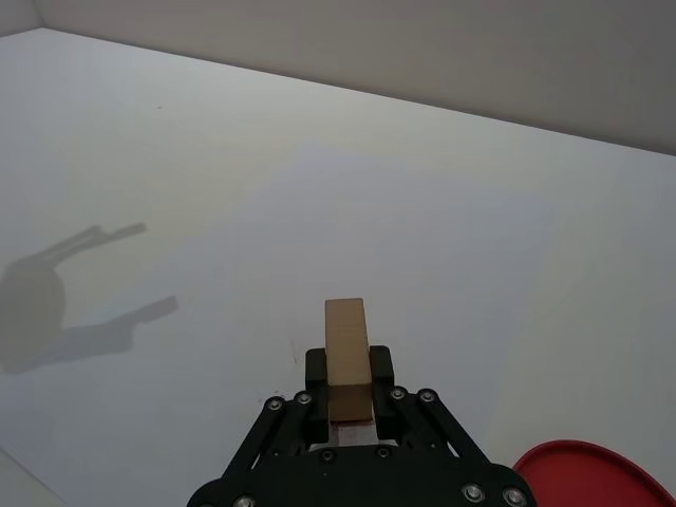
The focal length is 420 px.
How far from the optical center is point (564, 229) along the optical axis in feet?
0.955

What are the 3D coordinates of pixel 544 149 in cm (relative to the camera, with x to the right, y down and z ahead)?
(18.6, -9.5, 37.6)

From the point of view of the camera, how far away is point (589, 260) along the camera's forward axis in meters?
0.269

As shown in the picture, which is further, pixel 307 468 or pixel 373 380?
pixel 373 380

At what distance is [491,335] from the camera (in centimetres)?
22.9

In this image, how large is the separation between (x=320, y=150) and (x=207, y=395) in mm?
236

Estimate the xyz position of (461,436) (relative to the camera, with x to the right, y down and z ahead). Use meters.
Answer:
(0.037, 0.057, 0.128)

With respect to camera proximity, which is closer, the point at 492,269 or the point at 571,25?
the point at 492,269

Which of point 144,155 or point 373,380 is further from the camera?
point 144,155

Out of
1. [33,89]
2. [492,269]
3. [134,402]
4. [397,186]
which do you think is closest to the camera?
[134,402]

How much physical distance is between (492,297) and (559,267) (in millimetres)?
55

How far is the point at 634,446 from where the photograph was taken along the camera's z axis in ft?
0.615

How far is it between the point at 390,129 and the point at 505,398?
27.7 centimetres

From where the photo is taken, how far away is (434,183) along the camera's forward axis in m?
0.333

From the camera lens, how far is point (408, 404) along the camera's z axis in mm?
143

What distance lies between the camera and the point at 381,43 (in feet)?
1.501

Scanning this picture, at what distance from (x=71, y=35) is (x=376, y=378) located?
744 mm

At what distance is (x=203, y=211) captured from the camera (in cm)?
30.5

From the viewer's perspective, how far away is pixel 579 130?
0.403 meters

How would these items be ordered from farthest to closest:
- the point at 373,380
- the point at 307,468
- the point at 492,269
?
the point at 492,269
the point at 373,380
the point at 307,468

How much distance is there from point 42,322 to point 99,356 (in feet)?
0.155

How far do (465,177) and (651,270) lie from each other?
143 mm

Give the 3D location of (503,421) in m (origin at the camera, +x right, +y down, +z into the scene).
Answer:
(0.078, 0.081, 0.198)
